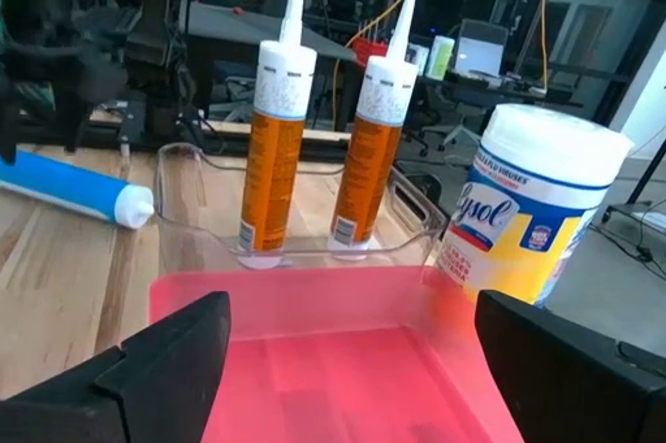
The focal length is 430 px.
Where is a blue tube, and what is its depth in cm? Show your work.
Pixel: (51, 181)
Edges: (50, 202), (62, 162)
Apparent size = sqrt((62 - 50)^2 + (202 - 162)^2) = 42 px
Actual size: about 4.4 cm
Distance from the camera = focal length * actual size / apparent size = 430 * 4.4 / 42 = 45.0 cm
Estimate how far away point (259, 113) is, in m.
0.368
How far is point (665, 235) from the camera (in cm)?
280.6
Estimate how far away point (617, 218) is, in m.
3.145
